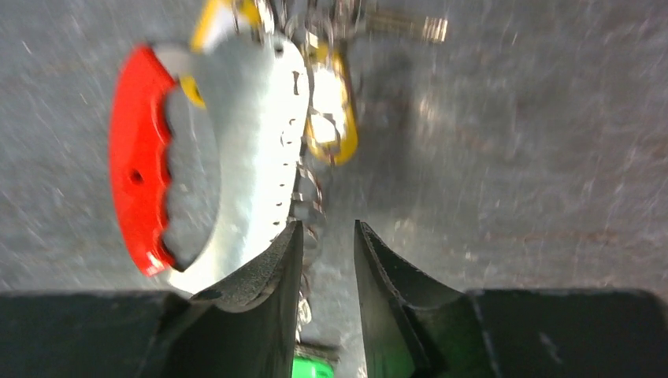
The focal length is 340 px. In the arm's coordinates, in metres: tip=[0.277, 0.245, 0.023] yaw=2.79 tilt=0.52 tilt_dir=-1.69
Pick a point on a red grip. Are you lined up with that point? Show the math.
Red grip: pixel (140, 135)
Where the gripper would land: (331, 216)
Offset right in the picture ≈ -0.086 m
Offset up in the picture ≈ 0.039 m
Picture right, in the arm's axes = (cos(yaw), sin(yaw)) = (cos(2.79), sin(2.79)) = (-0.939, 0.344)
Picture up, in the arm's axes = (-sin(yaw), cos(yaw)) = (-0.344, -0.939)
Move = offset right * picture right + offset up * picture up = -0.086 * (-0.939, 0.344) + 0.039 * (-0.344, -0.939) = (0.067, -0.066) m
New position = tip + move = (0.277, 0.245) + (0.067, -0.066) = (0.344, 0.179) m
Length of the move = sqrt(0.067^2 + (-0.066)^2) = 0.094 m
Lined up (within 0.02 m)? 0.094 >= 0.02, so no
